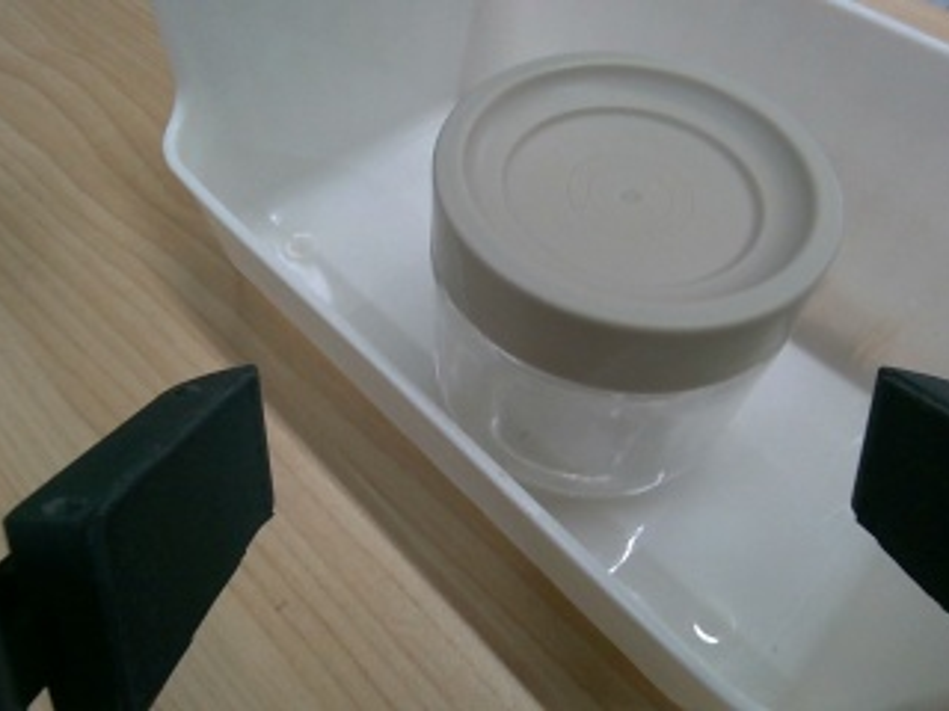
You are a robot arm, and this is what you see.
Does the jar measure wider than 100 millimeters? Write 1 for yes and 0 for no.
0
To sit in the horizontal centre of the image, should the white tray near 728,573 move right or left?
Left.
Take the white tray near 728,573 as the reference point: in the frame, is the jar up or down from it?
Up.
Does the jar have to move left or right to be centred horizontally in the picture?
Left.
